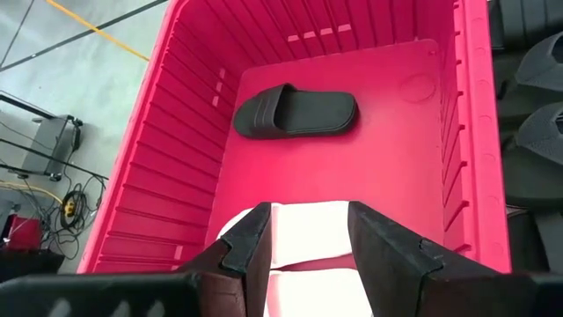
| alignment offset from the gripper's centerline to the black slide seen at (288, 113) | left: 0.004 m, down: 0.038 m |
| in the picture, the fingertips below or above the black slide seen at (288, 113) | below |
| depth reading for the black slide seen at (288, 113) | 0.513 m |
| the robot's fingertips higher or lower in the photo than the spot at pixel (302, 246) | higher |
